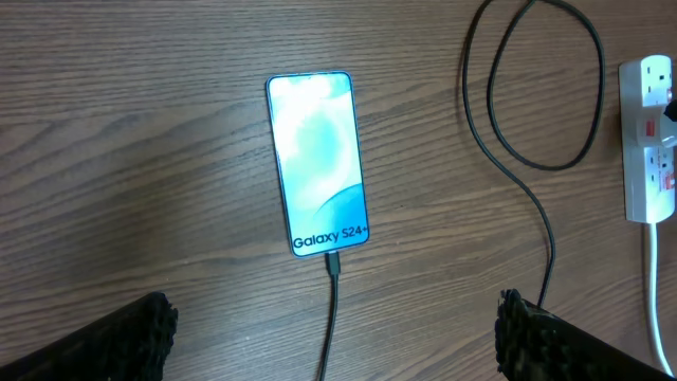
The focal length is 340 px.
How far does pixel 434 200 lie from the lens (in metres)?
0.356

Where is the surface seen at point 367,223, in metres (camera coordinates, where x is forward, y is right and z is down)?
(0.325, 0.027, 0.031)

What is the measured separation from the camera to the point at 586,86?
410mm

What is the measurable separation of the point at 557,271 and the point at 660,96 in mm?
246

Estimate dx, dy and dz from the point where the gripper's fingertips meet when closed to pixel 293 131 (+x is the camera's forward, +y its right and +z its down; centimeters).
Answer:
(20.0, -3.8, -8.5)

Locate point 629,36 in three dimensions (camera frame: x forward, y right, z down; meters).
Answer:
(0.426, 0.364, -0.193)

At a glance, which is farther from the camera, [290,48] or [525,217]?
[525,217]

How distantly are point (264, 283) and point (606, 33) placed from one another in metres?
0.489

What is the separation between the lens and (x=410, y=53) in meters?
0.332

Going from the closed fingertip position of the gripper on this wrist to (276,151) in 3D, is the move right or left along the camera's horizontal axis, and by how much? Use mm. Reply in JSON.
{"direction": "left", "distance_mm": 52}

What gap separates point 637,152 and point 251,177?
0.467 metres

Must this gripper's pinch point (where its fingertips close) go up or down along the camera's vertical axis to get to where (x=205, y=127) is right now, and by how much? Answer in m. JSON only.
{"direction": "up", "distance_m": 0.086}

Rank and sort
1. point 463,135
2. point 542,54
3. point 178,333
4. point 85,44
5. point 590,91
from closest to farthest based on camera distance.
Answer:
1. point 85,44
2. point 178,333
3. point 463,135
4. point 542,54
5. point 590,91

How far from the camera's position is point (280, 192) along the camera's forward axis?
30.4cm

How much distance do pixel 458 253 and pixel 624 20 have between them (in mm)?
359

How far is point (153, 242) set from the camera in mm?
275

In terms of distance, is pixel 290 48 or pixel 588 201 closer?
pixel 290 48

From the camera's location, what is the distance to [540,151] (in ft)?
1.299

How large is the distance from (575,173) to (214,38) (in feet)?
1.404

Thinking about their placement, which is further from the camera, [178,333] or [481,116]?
[481,116]

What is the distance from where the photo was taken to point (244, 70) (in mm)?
285

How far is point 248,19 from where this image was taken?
282mm

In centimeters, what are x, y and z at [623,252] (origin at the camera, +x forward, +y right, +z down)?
(46.0, 38.5, 8.3)

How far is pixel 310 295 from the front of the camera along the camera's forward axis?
0.322m

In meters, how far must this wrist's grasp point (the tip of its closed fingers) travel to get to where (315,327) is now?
0.251

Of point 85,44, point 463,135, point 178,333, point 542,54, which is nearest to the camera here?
point 85,44

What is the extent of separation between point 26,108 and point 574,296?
593 mm
